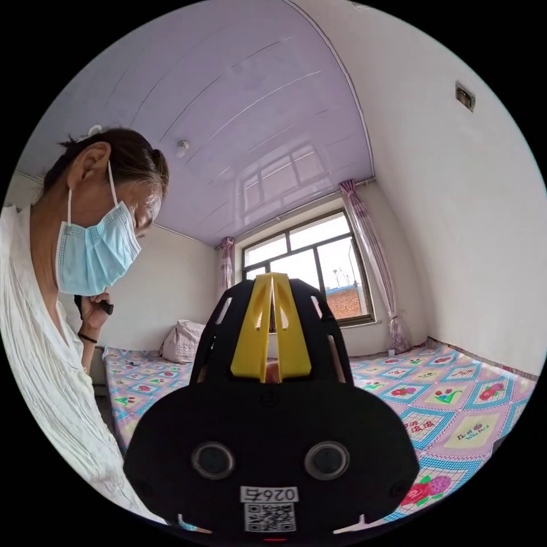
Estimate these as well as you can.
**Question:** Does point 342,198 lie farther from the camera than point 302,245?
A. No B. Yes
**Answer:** A. No

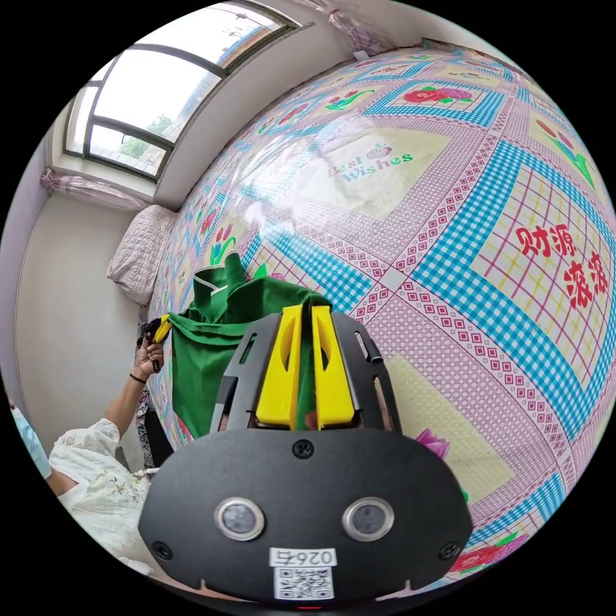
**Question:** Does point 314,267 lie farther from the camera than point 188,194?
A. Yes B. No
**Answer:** B. No

